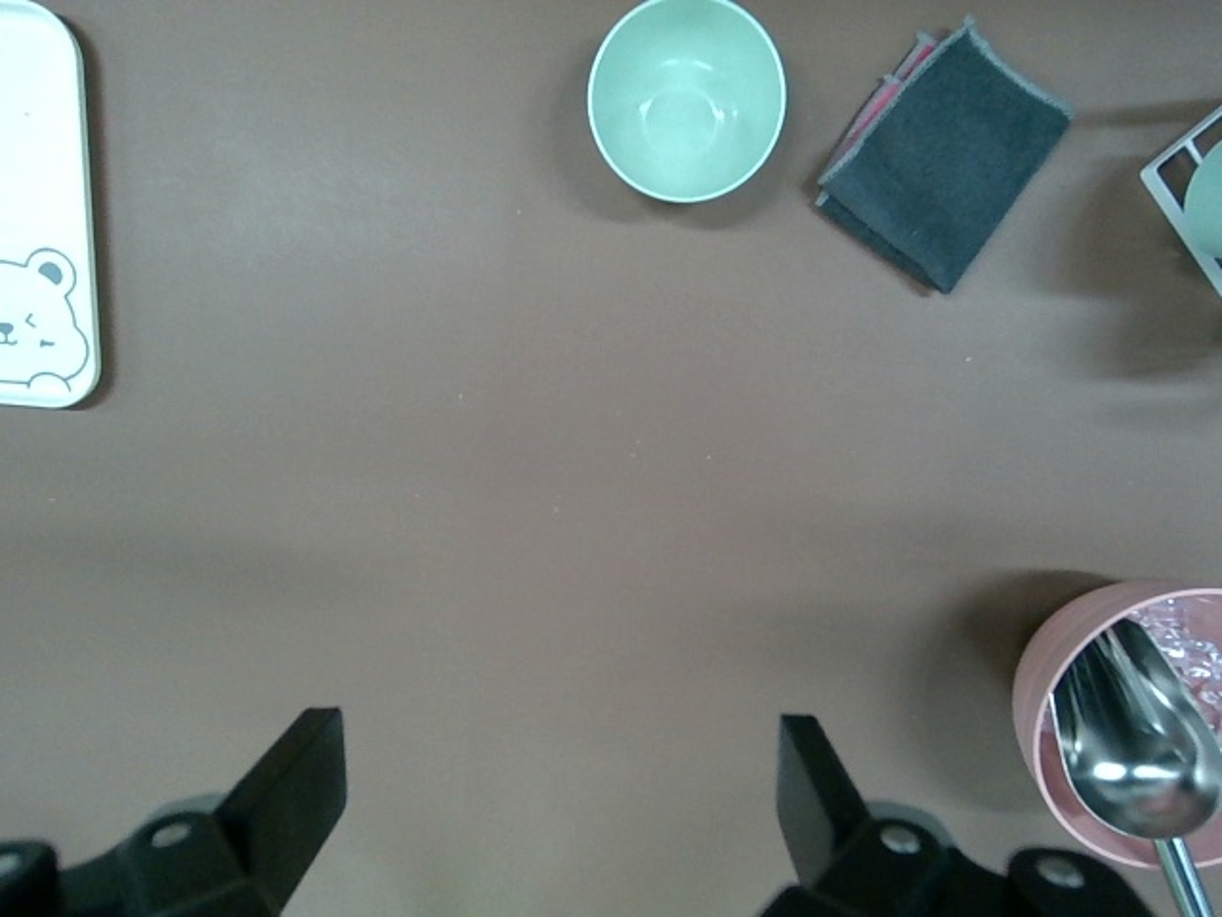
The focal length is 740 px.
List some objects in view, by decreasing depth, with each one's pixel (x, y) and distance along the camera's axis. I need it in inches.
- white bear tray: [48, 310], 20.4 in
- metal spoon: [1137, 749], 20.0 in
- mint green bowl: [688, 98], 19.3 in
- pink cup: [1074, 625], 19.2 in
- folded dark green cloth: [934, 161], 19.0 in

